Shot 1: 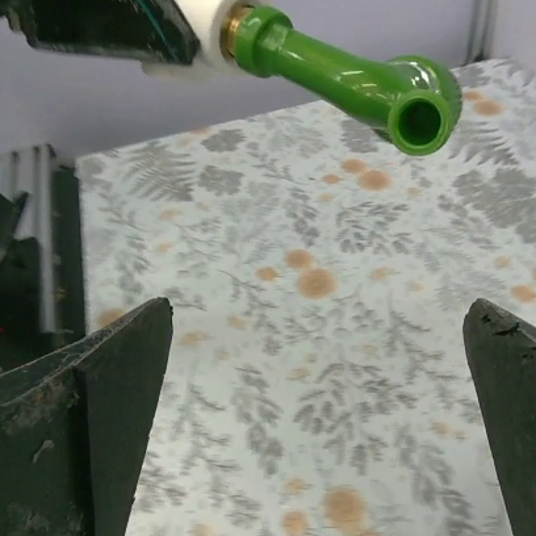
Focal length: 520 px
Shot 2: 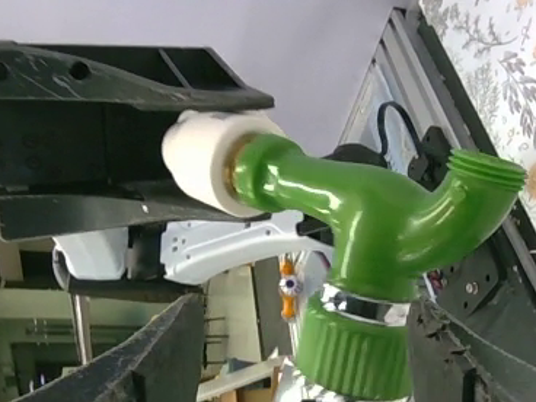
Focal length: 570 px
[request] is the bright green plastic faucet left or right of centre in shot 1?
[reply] right
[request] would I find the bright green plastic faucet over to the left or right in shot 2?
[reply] right
